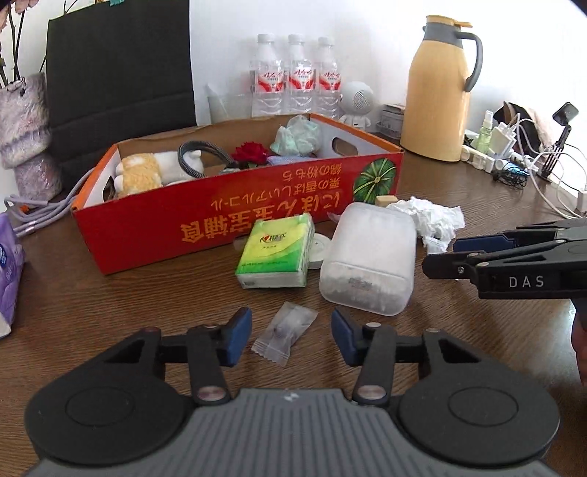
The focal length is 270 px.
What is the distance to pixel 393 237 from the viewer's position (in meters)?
0.19

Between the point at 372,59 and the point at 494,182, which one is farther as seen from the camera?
the point at 372,59

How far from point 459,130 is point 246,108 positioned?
16.91 inches

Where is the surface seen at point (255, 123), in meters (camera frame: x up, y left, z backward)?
(0.194, 0.060, -0.402)

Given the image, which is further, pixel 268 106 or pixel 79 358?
pixel 268 106

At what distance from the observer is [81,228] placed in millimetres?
172

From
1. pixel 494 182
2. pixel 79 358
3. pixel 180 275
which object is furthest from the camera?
pixel 494 182

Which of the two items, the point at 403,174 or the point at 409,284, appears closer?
the point at 409,284

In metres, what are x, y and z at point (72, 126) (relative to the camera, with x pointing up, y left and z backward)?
(0.190, 0.351, -0.298)

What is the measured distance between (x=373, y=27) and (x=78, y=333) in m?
0.75

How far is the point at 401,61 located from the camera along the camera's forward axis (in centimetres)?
54.9

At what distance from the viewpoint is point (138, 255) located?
0.694ft

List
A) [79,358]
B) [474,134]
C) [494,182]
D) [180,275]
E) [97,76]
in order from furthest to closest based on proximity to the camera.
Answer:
1. [474,134]
2. [494,182]
3. [97,76]
4. [180,275]
5. [79,358]

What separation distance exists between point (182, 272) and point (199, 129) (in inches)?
10.01

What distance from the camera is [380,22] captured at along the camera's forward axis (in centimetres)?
47.0

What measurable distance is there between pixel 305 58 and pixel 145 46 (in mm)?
304

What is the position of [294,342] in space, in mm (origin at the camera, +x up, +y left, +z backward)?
(-62, -1, -168)

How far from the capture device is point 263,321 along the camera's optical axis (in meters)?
0.18

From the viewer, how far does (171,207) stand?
200 millimetres

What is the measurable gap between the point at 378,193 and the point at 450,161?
32.7 cm

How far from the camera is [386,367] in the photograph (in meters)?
0.07

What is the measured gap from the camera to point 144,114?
0.34 meters

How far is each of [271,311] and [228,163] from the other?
0.25 meters
